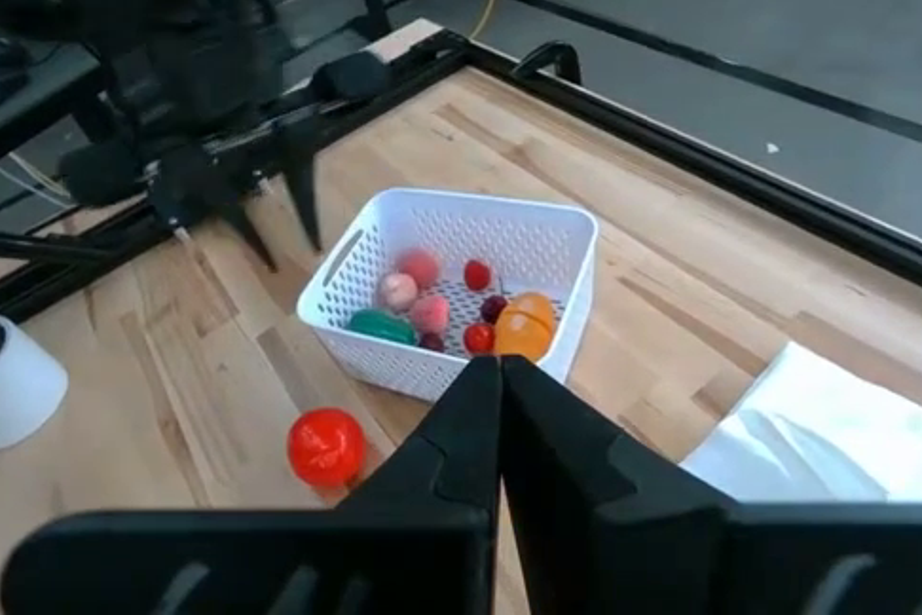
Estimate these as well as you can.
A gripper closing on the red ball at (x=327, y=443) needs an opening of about 52 mm.
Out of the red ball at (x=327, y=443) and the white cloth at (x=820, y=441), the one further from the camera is the red ball.
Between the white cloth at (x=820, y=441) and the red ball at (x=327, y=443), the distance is 302 mm.
